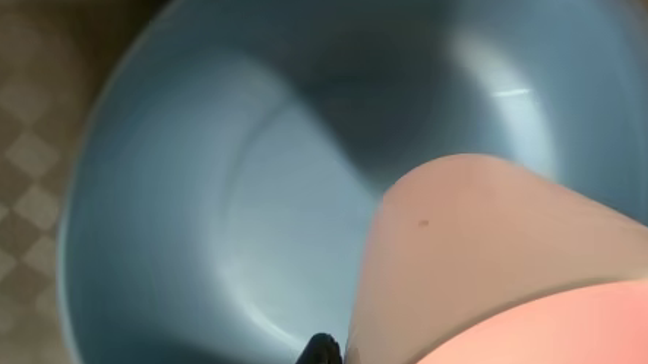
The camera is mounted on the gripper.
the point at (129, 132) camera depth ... 13.3 centimeters
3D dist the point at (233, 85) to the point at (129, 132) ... 4.0 centimeters
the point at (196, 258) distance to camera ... 17.7 centimeters
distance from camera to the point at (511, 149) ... 20.0 centimeters
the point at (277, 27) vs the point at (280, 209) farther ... The point at (280, 209)
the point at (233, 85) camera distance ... 16.0 centimeters
